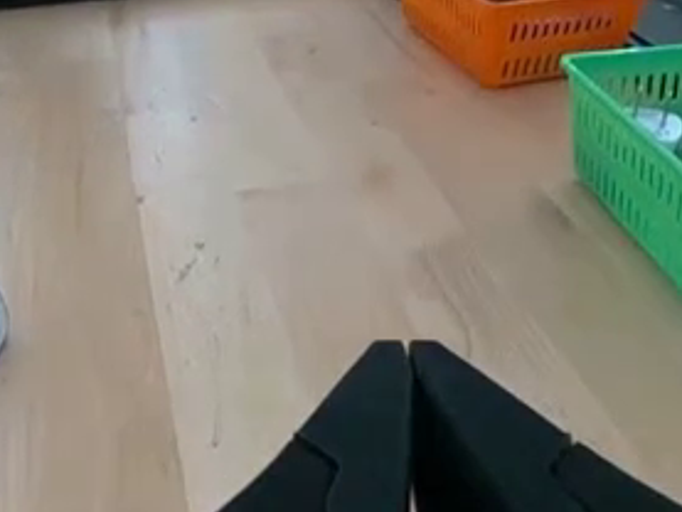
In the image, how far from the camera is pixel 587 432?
266 millimetres

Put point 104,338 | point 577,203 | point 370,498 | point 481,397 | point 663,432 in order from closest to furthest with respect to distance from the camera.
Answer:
point 370,498 < point 481,397 < point 663,432 < point 104,338 < point 577,203

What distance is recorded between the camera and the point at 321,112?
454 mm

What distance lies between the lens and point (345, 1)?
1.984ft

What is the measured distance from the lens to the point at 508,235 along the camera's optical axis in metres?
0.357

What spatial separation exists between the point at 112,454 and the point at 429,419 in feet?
0.650

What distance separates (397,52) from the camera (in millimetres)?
523

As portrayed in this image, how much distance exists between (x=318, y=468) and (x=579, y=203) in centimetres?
33.1

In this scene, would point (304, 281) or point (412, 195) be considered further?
point (412, 195)

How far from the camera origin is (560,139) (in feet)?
1.402

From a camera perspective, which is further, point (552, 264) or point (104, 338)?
point (552, 264)

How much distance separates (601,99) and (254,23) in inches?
11.98

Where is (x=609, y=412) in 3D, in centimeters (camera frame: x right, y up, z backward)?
(9.1, -5.3, -27.3)

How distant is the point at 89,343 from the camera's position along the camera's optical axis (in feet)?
0.984

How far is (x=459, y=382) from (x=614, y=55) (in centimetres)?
32.4

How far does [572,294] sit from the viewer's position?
1.060 feet

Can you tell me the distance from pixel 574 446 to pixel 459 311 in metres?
0.242

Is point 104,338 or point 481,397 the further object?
point 104,338

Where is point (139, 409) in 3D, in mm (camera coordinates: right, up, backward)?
(-70, -53, -274)

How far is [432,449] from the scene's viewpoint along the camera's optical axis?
86 mm

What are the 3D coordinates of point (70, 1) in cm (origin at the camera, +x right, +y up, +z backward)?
(-21.2, 19.9, -61.1)

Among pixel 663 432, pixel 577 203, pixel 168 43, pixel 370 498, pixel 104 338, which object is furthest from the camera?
pixel 168 43

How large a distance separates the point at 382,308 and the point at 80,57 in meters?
0.317
